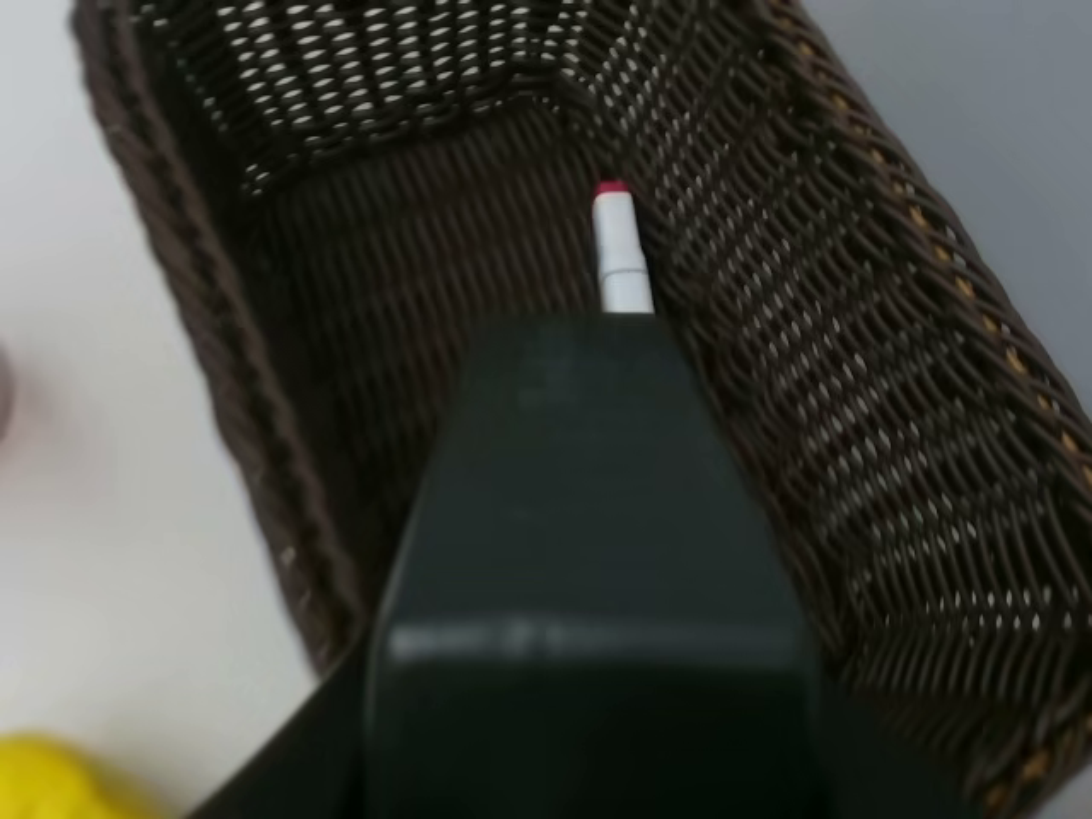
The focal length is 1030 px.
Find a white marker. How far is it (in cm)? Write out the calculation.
Location: (623, 268)
Opposite edges: (598, 251), (640, 245)
Apparent size = √((640 - 598)² + (251 - 245)²) = 42 px
Actual size ≈ 1.5 cm
Depth = focal length · actual size / apparent size = 1030 · 1.5 / 42 = 36.8 cm
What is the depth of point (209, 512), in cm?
31.9
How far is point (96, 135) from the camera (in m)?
0.361
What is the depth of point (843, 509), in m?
0.328
